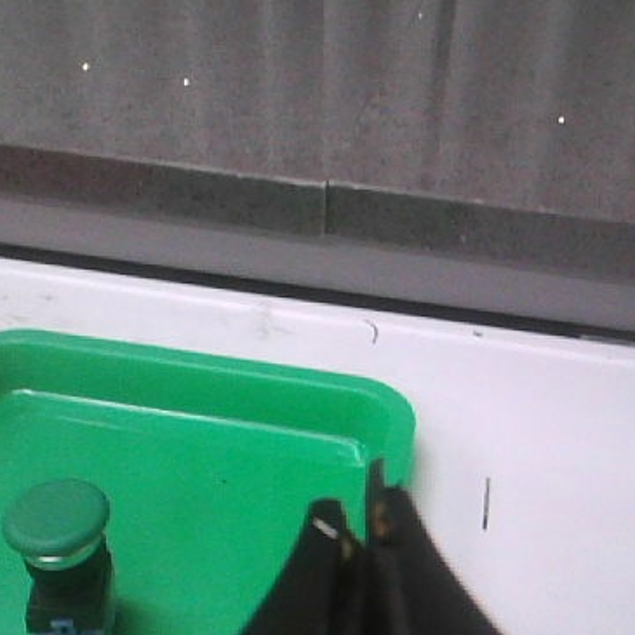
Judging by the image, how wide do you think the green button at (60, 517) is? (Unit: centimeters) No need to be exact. 4
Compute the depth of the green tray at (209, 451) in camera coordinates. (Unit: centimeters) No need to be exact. 46
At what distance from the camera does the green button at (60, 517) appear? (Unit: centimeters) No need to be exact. 32
